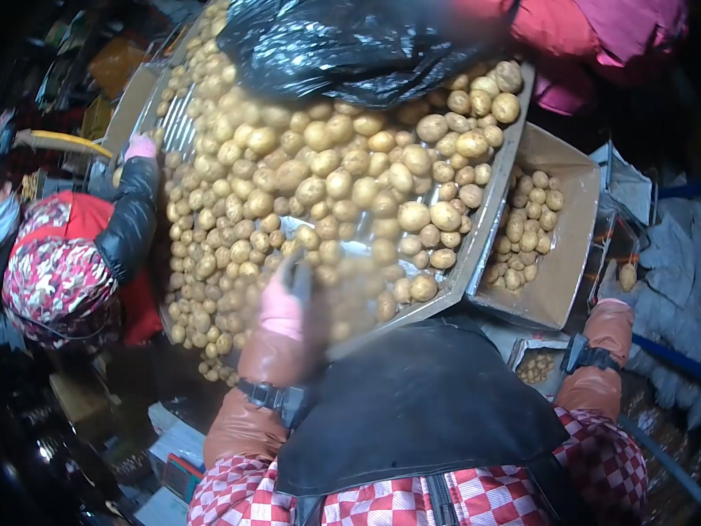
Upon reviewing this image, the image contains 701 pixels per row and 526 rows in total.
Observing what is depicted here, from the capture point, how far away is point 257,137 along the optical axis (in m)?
0.45

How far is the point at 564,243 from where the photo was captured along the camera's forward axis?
21.47 inches

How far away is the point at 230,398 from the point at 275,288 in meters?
0.19

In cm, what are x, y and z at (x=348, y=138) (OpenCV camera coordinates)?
(-0.6, -22.8, 45.9)

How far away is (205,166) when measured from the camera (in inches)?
19.75

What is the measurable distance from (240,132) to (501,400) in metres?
0.61

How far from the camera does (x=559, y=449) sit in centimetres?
12.5

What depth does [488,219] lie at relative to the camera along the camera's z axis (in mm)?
459

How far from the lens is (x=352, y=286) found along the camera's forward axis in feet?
1.77

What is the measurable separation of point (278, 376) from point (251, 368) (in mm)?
44

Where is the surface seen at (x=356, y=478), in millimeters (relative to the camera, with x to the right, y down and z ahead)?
(1, 154, 147)

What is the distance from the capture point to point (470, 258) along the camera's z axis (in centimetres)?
47.4

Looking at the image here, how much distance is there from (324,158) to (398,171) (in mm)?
137

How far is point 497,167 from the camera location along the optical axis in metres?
0.45

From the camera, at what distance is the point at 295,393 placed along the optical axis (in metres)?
0.36

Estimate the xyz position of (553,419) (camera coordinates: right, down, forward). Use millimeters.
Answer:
(180, 143, 159)
